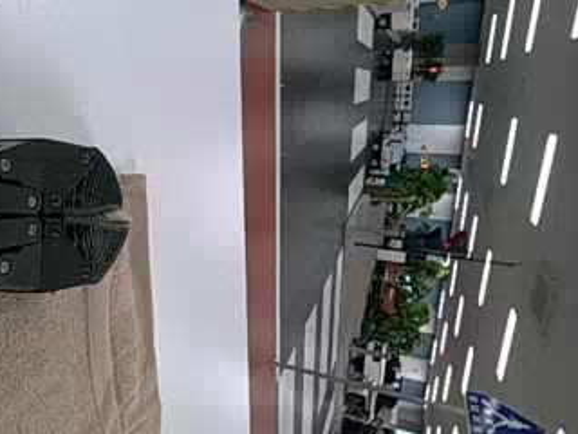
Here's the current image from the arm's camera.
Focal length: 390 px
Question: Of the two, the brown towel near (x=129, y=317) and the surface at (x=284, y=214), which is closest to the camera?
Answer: The brown towel near (x=129, y=317).

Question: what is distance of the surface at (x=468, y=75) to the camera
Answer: 13.21 m.

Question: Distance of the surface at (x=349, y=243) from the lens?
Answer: 6.96 m.

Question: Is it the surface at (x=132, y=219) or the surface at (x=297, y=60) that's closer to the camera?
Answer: The surface at (x=132, y=219).

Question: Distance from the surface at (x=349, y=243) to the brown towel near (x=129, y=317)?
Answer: 6.82 m.

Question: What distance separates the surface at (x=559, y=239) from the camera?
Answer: 4.91 m.

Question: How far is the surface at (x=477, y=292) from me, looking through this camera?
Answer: 9.13 m.

